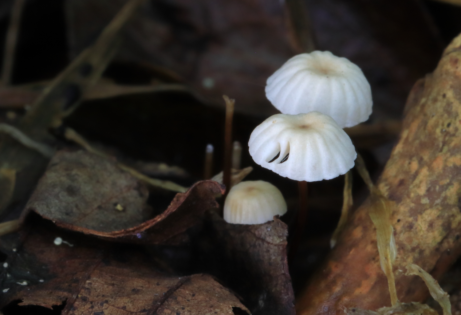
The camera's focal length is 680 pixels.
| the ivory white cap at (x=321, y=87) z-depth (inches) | 3.0 |
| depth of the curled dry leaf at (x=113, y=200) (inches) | 3.1 |
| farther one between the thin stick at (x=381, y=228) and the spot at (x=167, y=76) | spot at (x=167, y=76) |
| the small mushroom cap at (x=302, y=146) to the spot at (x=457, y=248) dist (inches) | 0.8 |
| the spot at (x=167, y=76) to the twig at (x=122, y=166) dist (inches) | 1.1 |
